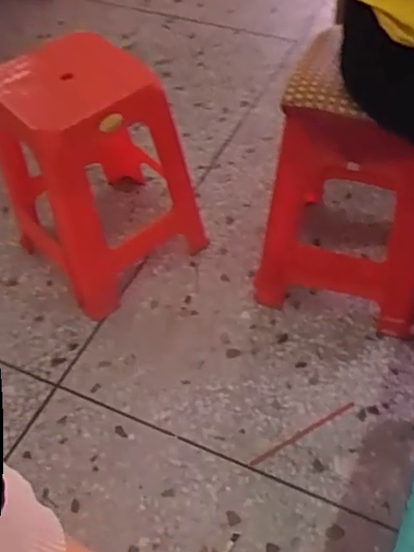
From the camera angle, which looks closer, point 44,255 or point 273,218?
point 273,218

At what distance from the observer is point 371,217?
1621mm

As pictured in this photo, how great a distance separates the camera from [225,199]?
1.679m

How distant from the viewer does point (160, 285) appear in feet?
4.911

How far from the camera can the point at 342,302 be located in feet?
4.694

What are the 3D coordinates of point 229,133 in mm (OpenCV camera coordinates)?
(74, -452, 1925)

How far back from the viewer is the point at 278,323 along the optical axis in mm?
1376

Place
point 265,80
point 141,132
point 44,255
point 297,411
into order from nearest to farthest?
point 297,411
point 44,255
point 141,132
point 265,80

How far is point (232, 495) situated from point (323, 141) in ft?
2.245

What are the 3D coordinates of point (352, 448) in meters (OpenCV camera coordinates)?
(0.290, 0.345, 1.167)

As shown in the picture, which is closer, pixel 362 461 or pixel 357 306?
pixel 362 461

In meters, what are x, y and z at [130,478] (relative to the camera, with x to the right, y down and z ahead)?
(-0.150, 0.398, 1.163)

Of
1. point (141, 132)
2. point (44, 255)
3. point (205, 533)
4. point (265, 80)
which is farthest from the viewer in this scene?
point (265, 80)

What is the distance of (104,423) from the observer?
1237mm

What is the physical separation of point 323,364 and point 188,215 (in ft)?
1.548

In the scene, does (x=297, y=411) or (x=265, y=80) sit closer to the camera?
(x=297, y=411)

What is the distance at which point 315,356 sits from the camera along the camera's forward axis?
1.321 m

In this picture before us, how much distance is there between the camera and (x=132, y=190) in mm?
1718

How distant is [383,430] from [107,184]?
3.373ft

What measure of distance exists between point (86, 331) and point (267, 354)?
16.80 inches

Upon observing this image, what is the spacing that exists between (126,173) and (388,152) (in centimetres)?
86.3

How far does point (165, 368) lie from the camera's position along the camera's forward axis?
134.8 cm

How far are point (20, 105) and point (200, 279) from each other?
57.4 centimetres
